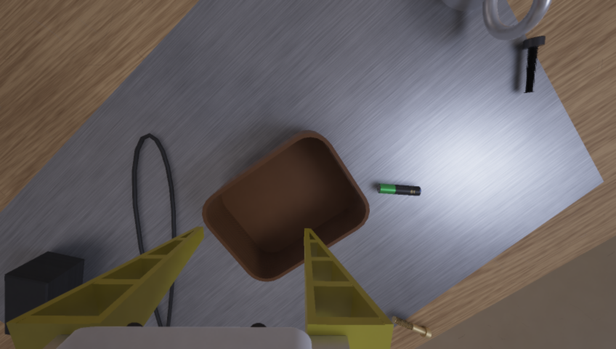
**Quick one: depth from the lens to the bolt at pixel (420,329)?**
Approximately 11.3 inches

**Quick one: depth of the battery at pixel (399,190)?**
Approximately 9.4 inches

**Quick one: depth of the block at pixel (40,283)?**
Approximately 8.5 inches

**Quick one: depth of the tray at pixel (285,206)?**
Approximately 9.7 inches

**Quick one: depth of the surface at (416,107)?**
Approximately 9.0 inches

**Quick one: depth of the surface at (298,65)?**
Approximately 8.5 inches

